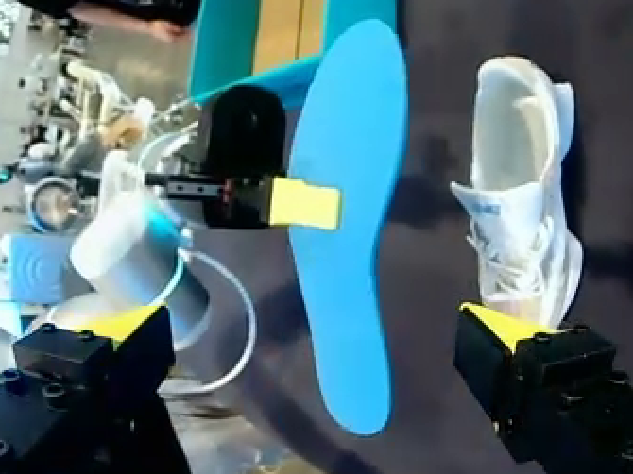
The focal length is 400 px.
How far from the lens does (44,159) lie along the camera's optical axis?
2.93 meters

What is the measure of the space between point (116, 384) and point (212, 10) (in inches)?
30.39

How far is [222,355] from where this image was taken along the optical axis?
2.825 feet

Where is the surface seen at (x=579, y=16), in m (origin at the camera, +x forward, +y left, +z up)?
(0.314, -0.292, 0.226)

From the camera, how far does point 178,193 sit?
0.25 meters

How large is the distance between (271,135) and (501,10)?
0.33 m

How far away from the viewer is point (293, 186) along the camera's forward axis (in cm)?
22.3

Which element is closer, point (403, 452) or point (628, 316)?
point (628, 316)

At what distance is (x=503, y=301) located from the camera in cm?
33.8

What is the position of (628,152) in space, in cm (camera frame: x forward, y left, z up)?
(29.9, -31.0, 6.8)

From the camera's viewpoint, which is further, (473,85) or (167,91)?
(167,91)

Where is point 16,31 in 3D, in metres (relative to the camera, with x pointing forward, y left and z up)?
(4.823, 5.387, 3.331)

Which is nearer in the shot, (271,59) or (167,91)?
(271,59)

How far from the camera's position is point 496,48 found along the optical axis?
1.301ft

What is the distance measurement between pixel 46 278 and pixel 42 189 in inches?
29.22

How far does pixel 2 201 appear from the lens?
5088 mm

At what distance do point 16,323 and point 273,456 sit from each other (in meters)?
1.26

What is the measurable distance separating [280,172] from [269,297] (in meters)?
0.45

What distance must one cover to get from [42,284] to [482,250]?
10.496ft

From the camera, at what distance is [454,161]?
452 mm

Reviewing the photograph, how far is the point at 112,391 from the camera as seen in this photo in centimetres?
7.5

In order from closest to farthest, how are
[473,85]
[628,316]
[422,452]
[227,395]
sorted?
[628,316] < [473,85] < [422,452] < [227,395]

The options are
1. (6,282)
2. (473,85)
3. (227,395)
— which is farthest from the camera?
(6,282)
